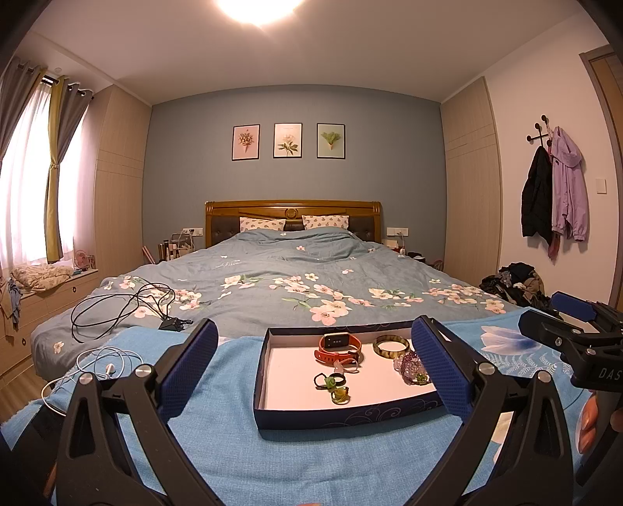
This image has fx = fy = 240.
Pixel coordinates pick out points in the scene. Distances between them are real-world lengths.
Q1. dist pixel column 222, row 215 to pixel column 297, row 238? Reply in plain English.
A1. The Euclidean distance from pixel column 222, row 215 to pixel column 297, row 238 measures 87.0 centimetres.

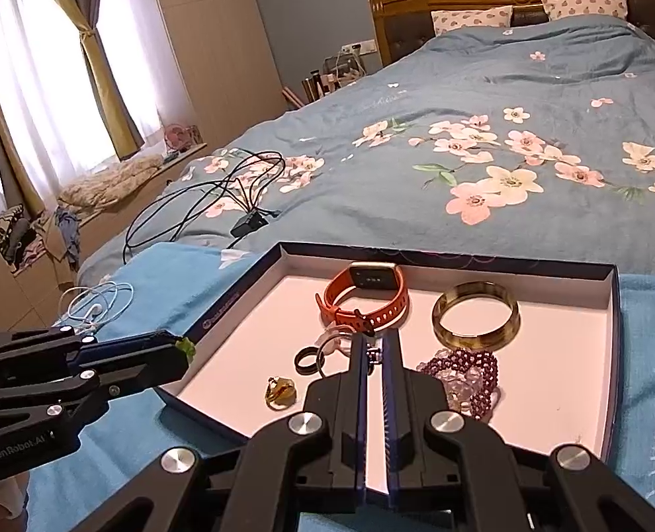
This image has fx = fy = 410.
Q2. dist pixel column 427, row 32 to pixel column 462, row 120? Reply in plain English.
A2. The Euclidean distance from pixel column 427, row 32 to pixel column 462, row 120 measures 154.7 centimetres.

